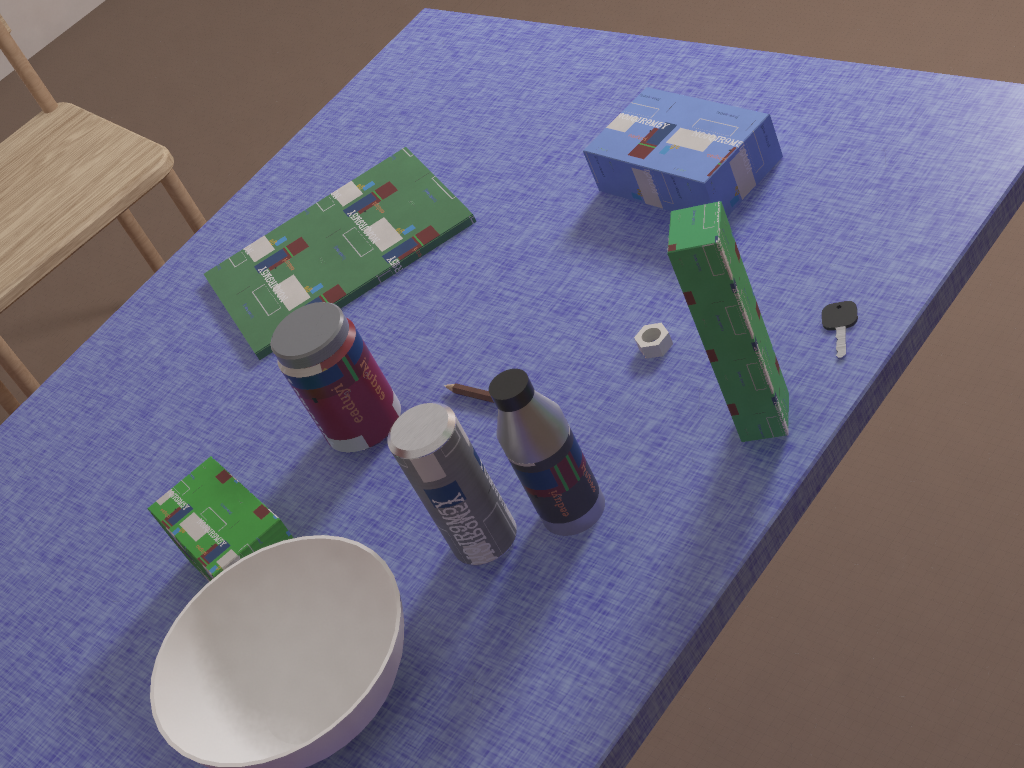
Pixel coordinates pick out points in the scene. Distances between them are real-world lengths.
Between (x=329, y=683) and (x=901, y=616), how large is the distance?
104.5cm

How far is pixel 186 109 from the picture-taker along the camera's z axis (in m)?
3.633

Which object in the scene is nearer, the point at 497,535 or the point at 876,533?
the point at 497,535

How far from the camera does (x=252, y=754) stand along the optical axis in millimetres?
1146

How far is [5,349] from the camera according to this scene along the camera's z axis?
2.484m

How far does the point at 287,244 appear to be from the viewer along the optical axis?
159.5 cm

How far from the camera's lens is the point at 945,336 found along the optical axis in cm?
231.5

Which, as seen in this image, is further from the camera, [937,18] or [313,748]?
[937,18]

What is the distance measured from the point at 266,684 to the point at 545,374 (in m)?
0.345

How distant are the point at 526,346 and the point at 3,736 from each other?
53.1 centimetres

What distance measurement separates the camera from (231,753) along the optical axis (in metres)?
1.141

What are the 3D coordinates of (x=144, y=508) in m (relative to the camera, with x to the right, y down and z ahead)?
(-0.324, 0.110, 1.404)

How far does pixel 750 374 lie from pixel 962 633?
95.3 centimetres

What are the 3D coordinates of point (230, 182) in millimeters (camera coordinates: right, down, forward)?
(-589, -422, 3339)

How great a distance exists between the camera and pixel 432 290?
147.3cm

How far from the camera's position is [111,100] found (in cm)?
379.9

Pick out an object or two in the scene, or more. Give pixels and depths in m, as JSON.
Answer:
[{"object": "box", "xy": [683, 152], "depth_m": 1.397}, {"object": "book", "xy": [339, 246], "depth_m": 1.560}]
